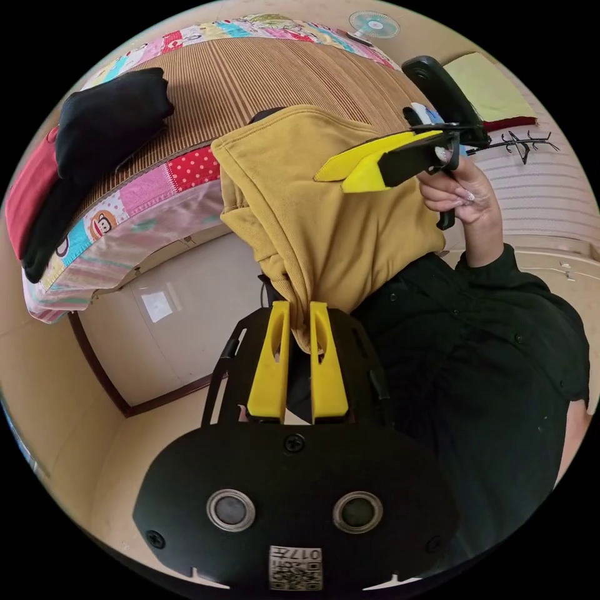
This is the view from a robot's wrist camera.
From the lens, point (250, 281) is about 96.0 centimeters away.
For point (167, 315) versus point (418, 275), the deeper object is point (167, 315).
Of the two, point (403, 288) and point (205, 198), the one nearest the camera is point (403, 288).
Between point (173, 294) and point (338, 392), the one that comes first in depth is point (338, 392).
